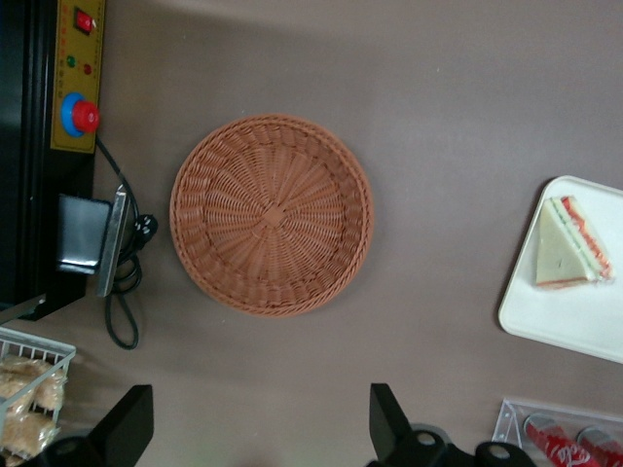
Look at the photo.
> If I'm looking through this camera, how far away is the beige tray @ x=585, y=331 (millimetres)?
621 millimetres
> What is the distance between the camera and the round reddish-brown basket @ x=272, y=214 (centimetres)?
57.7 centimetres
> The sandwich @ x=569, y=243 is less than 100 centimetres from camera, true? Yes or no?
yes
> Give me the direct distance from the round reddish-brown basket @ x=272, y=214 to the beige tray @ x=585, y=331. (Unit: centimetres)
54.9 centimetres
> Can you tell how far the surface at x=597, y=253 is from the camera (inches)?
20.6 inches
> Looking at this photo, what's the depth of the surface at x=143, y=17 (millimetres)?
550 millimetres
